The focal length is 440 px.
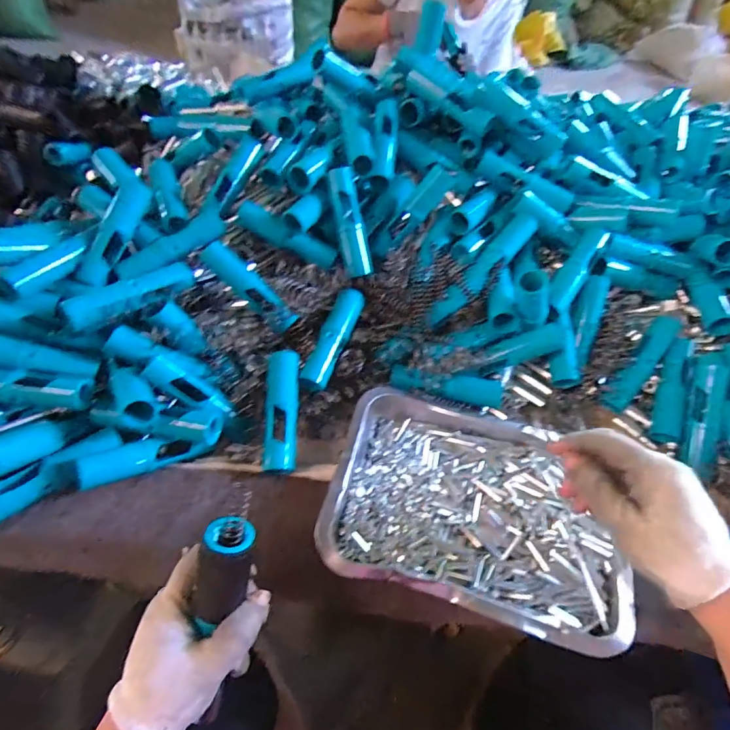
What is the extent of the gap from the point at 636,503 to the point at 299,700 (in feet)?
2.303

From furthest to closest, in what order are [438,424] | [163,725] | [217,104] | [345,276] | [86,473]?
[217,104] → [345,276] → [438,424] → [86,473] → [163,725]

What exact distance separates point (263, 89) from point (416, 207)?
1.097 ft

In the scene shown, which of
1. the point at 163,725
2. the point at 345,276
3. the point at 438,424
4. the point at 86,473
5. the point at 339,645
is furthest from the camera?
the point at 339,645

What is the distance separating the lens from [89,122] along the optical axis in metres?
0.662

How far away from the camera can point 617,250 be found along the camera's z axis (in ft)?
1.708

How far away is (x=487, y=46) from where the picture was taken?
1410mm

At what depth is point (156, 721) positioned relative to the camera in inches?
9.91

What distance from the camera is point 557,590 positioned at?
1.155ft

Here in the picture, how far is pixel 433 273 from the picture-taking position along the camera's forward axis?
1.643 feet

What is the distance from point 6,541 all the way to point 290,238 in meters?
0.388

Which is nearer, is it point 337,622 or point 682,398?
point 682,398

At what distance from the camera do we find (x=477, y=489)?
0.399 meters

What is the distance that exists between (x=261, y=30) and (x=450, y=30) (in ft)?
2.456

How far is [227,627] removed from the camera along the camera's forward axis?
0.272m

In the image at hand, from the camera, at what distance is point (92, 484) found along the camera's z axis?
1.210ft

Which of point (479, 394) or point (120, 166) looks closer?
point (479, 394)

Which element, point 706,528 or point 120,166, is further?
point 120,166

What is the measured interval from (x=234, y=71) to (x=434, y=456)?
161.5 cm

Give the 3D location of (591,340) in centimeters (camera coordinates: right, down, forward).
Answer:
(26.4, -2.9, 51.1)

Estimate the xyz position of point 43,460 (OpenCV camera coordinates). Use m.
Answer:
(-0.275, 0.082, 0.375)

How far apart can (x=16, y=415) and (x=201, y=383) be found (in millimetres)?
170

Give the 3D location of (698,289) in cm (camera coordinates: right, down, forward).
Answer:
(40.8, -9.3, 53.7)
